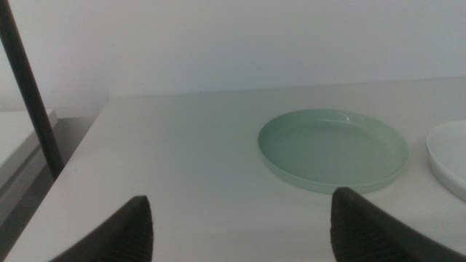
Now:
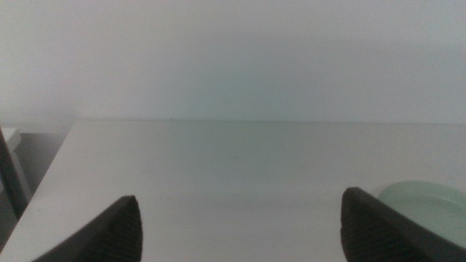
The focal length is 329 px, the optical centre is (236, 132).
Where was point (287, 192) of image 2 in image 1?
[330, 141]
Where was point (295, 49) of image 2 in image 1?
out of view
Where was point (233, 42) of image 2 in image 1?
[258, 0]
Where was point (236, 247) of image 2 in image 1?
[279, 190]
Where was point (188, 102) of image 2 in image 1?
[217, 71]
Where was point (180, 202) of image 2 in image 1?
[216, 156]
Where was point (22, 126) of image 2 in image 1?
[58, 109]
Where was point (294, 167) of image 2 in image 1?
[334, 120]
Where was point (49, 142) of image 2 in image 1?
[85, 125]
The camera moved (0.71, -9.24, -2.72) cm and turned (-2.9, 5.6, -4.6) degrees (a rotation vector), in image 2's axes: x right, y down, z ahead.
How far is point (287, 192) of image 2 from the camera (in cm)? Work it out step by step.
Same point in image 1: (330, 141)
Lens distortion: small
Corrected for the turn = (330, 141) rotated by (2.9, -5.6, 4.6) degrees = (296, 130)
Disparity in y = 130 - 192 = -62 px
Pixels from centre = 130 - 132 = -2 px
Depth = (focal length * move down - pixels from centre * move ahead) / disparity = (329 * (-9.24) - (-2) * (-2.72)) / (-62) = (-3039.96 - 5.44) / (-62) = -3045.4 / (-62) = 49.1 cm
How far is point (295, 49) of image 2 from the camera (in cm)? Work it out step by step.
Same point in image 1: out of view, so can't triangulate
Depth ≈ 58.9 cm
